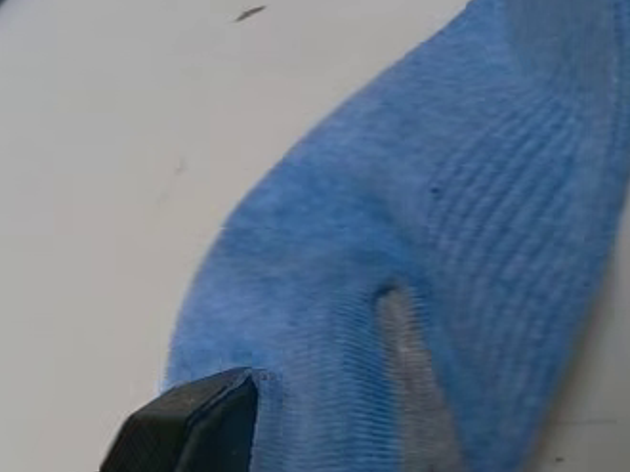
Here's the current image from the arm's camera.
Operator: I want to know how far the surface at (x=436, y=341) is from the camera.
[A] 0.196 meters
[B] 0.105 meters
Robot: [B]
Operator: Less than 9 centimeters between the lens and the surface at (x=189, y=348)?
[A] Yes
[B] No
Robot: [B]
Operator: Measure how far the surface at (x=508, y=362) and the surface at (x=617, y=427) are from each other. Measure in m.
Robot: 0.017 meters
